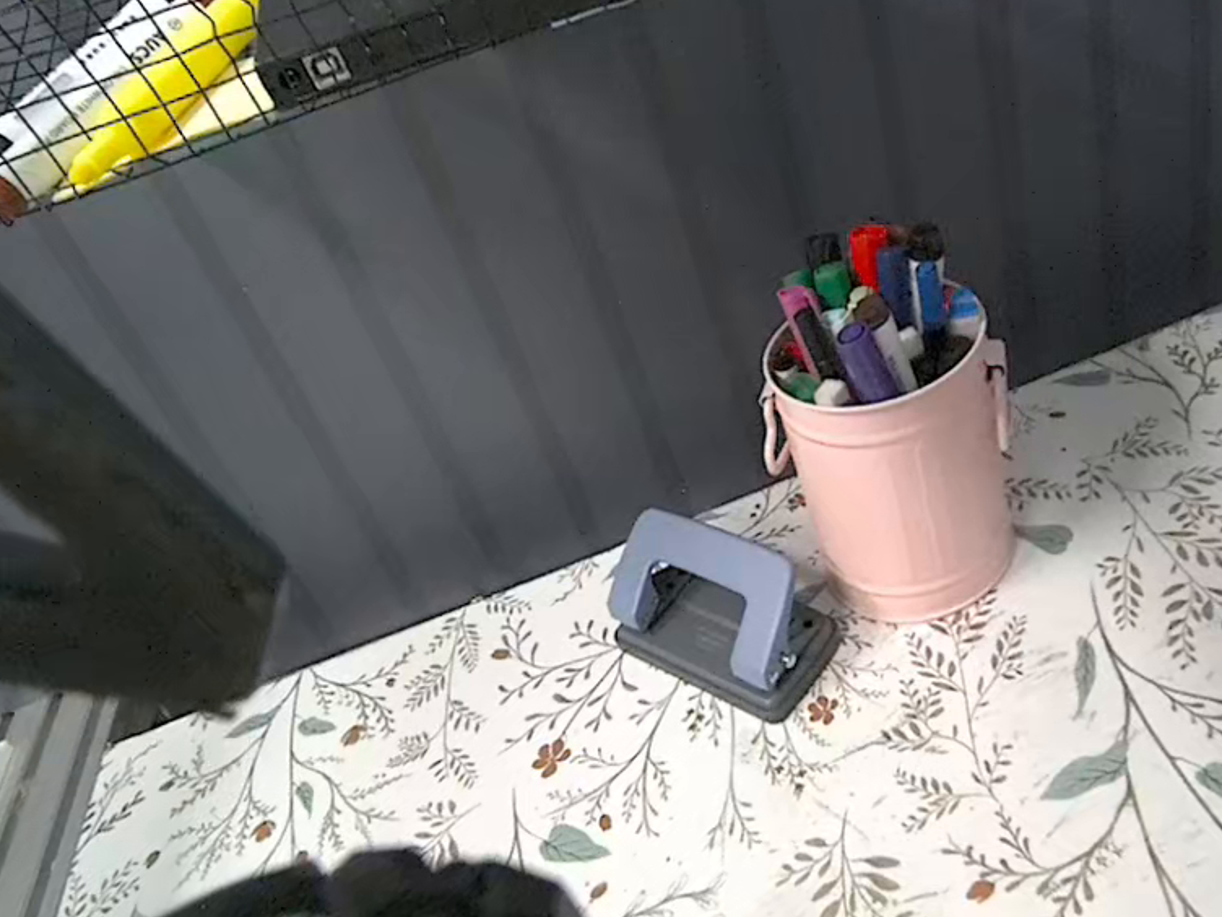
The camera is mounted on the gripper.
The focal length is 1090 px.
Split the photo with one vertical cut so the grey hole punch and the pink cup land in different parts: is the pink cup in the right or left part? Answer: Right.
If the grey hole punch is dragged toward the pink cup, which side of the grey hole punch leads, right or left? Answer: Right.
